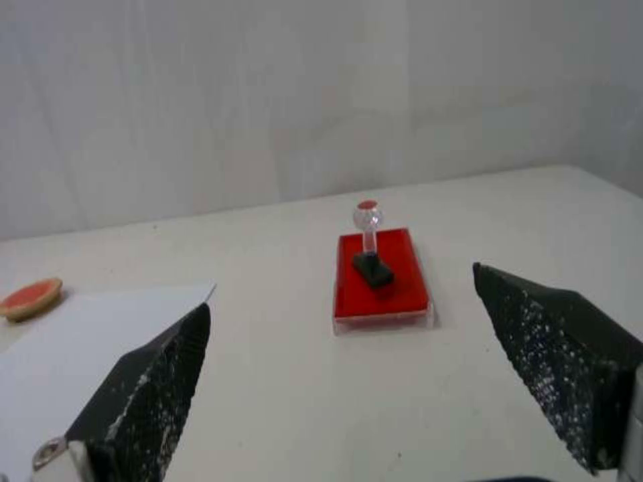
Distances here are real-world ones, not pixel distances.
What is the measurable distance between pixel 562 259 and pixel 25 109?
83.8cm

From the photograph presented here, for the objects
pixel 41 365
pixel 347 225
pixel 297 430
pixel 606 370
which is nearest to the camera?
pixel 606 370

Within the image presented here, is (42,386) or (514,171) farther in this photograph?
(514,171)

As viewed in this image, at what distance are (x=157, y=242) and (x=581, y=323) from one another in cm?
56.9

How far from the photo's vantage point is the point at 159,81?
537 mm

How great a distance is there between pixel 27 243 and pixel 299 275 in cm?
58.8

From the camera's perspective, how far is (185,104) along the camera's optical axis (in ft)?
1.80

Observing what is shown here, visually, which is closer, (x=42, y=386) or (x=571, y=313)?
(x=571, y=313)

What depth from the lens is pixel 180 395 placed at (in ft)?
0.31

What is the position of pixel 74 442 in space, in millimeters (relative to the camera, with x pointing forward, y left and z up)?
(67, 51, -31)

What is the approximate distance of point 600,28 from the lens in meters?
0.46

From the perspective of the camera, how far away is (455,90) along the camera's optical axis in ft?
1.66

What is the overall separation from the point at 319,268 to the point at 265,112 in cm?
25.2

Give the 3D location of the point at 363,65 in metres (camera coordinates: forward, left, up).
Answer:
(0.506, -0.064, 0.208)

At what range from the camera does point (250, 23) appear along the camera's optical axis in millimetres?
497

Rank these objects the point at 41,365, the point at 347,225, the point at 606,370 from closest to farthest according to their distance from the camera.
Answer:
the point at 606,370 → the point at 41,365 → the point at 347,225

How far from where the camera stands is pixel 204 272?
0.44m

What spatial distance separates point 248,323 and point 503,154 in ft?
1.52

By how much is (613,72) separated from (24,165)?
1006 millimetres

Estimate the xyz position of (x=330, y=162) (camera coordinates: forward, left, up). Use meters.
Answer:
(0.565, -0.015, 0.105)

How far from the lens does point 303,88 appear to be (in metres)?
0.53

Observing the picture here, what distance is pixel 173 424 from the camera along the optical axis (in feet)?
0.29

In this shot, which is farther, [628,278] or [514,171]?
[514,171]
